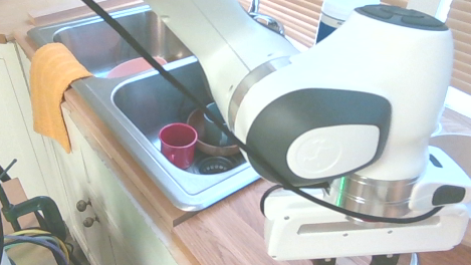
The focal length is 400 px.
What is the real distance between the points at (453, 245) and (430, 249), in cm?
2.2
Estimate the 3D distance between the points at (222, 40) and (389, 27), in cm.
14.1
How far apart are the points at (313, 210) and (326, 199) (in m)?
0.02
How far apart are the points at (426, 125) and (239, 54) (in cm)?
15.9
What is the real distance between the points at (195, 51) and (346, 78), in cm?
14.5
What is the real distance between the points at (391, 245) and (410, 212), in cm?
6.8
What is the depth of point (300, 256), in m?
0.41
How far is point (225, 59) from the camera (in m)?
0.36
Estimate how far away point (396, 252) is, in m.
0.41
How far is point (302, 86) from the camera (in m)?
0.28
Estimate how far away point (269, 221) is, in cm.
40.6
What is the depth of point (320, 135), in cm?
27.6
